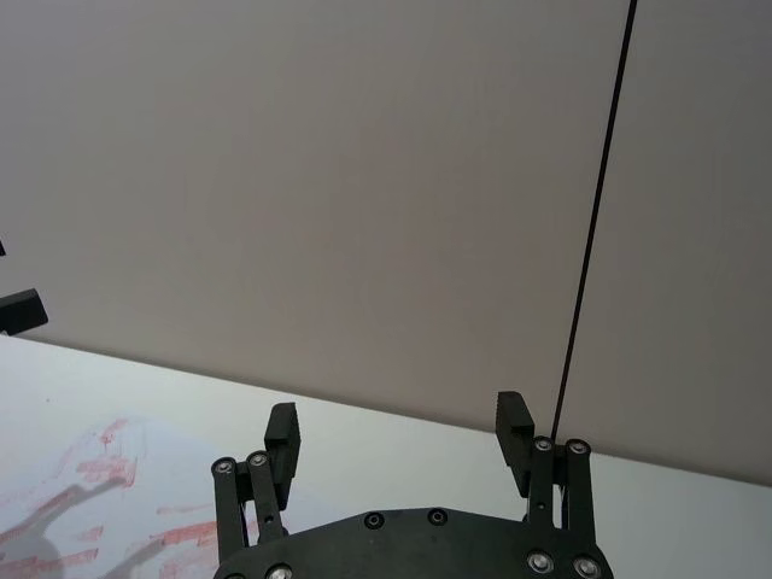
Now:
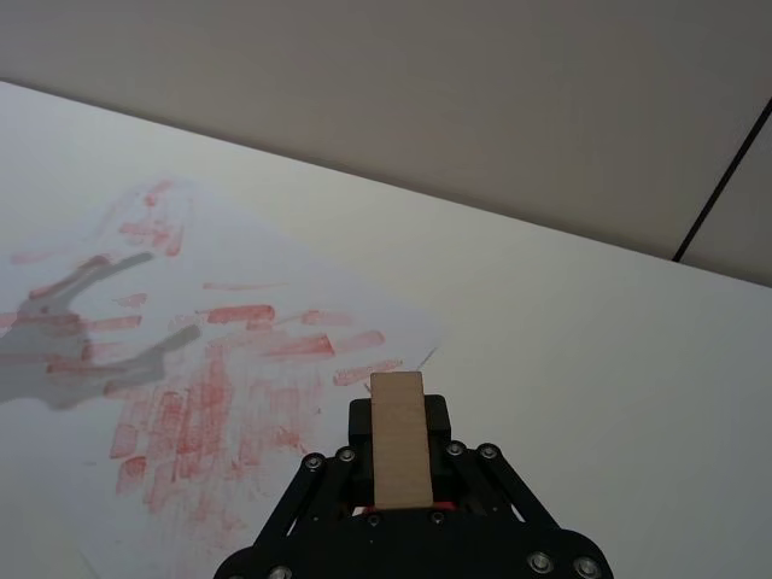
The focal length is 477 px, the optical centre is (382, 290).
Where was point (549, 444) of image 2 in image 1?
out of view
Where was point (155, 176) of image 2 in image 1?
[110, 415]
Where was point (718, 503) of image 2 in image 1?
out of view
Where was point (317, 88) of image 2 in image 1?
[252, 334]
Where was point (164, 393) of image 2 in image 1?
out of view
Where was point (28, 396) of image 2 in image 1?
out of view
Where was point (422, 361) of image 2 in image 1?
hidden
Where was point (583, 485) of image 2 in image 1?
out of view
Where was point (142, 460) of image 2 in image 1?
out of view
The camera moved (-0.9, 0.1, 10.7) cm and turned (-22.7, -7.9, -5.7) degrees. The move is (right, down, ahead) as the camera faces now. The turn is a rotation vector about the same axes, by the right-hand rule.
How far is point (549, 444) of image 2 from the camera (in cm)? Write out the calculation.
Same point in image 1: out of view, so can't triangulate
Depth by eye ≈ 24.8 cm
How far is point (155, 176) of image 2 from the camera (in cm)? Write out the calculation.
Same point in image 1: (110, 415)
Lens distortion: small
With the camera's turn undone = (110, 415) rotated by (22.7, 7.9, 5.7) degrees = (193, 199)
Parallax in x = 193 − 155 = 38 px
Pixels from centre = 193 − 382 = -189 px
Depth = (focal length × move right − pixels from centre × move ahead) / parallax = (477 × (-0.9) − (-189) × 10.7) / 38 = (-429.3 − (-2022.3)) / 38 = 1593 / 38 = 41.9 cm
